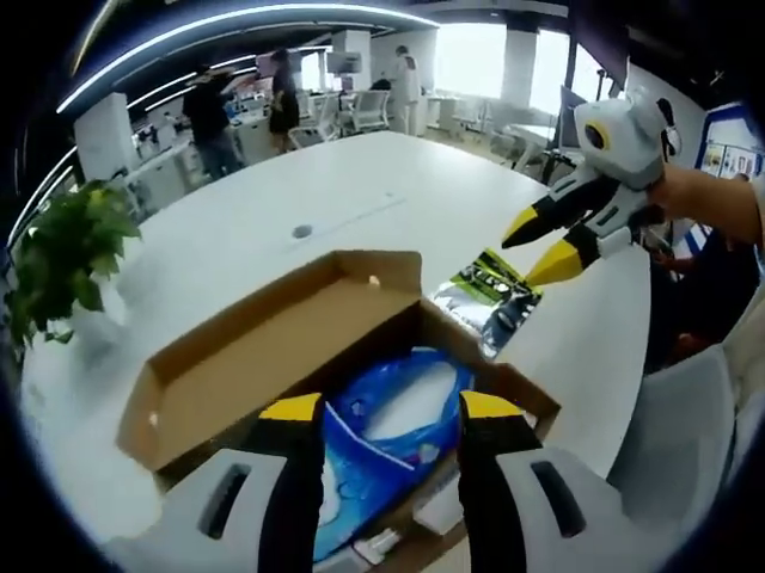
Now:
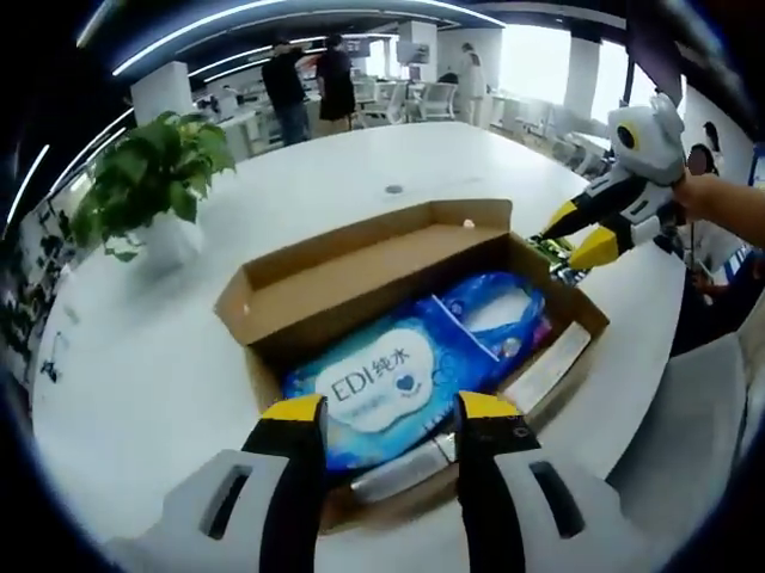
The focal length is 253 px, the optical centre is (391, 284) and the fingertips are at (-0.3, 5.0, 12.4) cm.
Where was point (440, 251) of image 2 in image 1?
[340, 337]
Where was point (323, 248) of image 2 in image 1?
[224, 330]
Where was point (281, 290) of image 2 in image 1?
[189, 387]
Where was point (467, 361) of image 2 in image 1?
[374, 473]
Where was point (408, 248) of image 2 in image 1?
[310, 322]
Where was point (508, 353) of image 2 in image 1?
[425, 460]
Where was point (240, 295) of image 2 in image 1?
[147, 404]
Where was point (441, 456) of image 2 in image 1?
[362, 560]
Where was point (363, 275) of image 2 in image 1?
[263, 371]
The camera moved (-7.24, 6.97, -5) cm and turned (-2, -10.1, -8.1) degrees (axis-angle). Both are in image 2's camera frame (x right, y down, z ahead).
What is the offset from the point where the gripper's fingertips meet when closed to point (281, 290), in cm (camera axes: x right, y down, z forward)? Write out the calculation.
Match in image 1: (189, 387)
Lens distortion: too large to triangulate
Depth by eye ≈ 27.3 cm
Right of the camera ≈ -12.7 cm
Down from the camera ≈ 0.7 cm
Offset = (right, down, depth) - fingertips = (-12.7, 0.7, 27.3) - (-0.3, 5.0, 12.4) = (-12.4, -4.3, 14.9) cm
Between the fingers? no
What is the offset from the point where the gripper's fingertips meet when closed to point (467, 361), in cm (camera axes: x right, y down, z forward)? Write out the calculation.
Match in image 1: (374, 473)
Lens distortion: too large to triangulate
Depth by eye ≈ 21.1 cm
Right of the camera ≈ 6.8 cm
Down from the camera ≈ 6.8 cm
Offset = (right, down, depth) - fingertips = (6.8, 6.8, 21.1) - (-0.3, 5.0, 12.4) = (7.1, 1.8, 8.7) cm
Between the fingers? no
